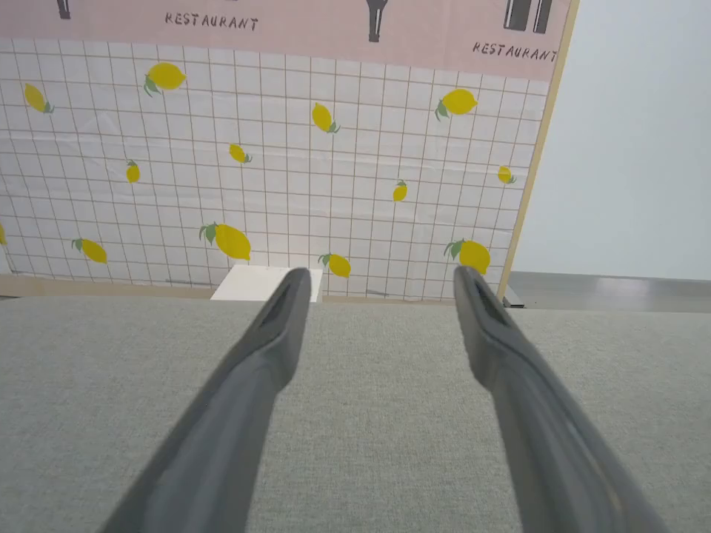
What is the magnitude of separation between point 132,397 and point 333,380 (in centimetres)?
13.9

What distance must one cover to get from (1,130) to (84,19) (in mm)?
291

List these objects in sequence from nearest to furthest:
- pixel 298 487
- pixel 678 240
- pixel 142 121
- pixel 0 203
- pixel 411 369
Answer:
pixel 298 487
pixel 411 369
pixel 142 121
pixel 0 203
pixel 678 240

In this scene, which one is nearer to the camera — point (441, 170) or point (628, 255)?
point (441, 170)

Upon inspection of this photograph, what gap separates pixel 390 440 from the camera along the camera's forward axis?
0.235 meters

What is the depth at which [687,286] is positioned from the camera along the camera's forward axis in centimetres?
109.3

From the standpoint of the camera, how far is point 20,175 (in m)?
0.743

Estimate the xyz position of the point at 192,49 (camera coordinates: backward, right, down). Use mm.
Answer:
(-644, -294, -391)

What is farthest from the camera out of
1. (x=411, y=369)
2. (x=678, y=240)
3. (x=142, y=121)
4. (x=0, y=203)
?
(x=678, y=240)

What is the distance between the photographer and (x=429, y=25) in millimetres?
628

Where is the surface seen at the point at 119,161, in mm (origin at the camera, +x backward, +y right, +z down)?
(-733, -477, -214)

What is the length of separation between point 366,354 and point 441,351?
0.065 metres

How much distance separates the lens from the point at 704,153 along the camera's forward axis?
2.893 ft

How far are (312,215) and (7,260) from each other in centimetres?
71.8

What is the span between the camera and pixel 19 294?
0.870 metres

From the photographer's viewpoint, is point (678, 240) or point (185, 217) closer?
point (185, 217)

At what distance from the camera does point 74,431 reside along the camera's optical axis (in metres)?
0.229

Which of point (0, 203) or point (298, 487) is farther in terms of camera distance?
point (0, 203)

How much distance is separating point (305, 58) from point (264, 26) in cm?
8.5

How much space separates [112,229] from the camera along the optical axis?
0.802m

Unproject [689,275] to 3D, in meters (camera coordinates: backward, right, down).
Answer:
(-1.047, 1.007, 0.027)

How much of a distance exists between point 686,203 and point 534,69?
0.671 metres

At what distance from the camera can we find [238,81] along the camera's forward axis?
66.8cm
